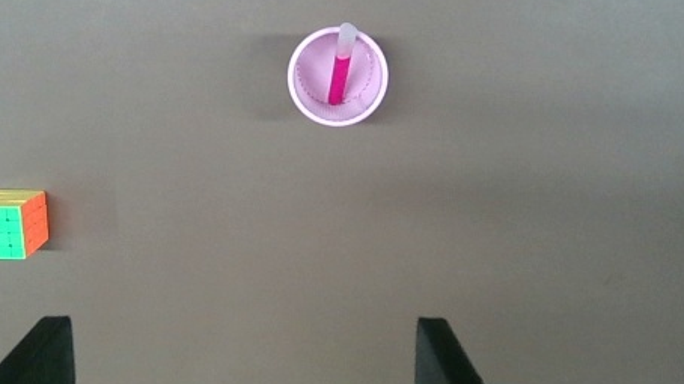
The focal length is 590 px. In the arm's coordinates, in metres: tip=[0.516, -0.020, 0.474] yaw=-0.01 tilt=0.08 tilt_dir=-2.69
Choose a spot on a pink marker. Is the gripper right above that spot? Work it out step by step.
Pink marker: pixel (348, 33)
Spot straight below the gripper: (303, 136)
Gap right in the picture: about 0.046 m
Gap up in the picture: about 0.105 m
Picture right, in the arm's axes = (cos(yaw), sin(yaw)) = (cos(-0.01), sin(-0.01)) = (1.000, -0.010)
Picture up, in the arm's axes = (-sin(yaw), cos(yaw)) = (0.010, 1.000)
Move = gap right * picture right + gap up * picture up = 0.046 * (1.000, -0.010) + 0.105 * (0.010, 1.000) = (0.047, 0.105) m
New position = tip + move = (0.516, -0.020) + (0.047, 0.105) = (0.563, 0.085) m
Distance to move = sqrt(0.047^2 + 0.105^2) = 0.115 m
Lined up (within 0.02 m)? 0.115 >= 0.02, so no
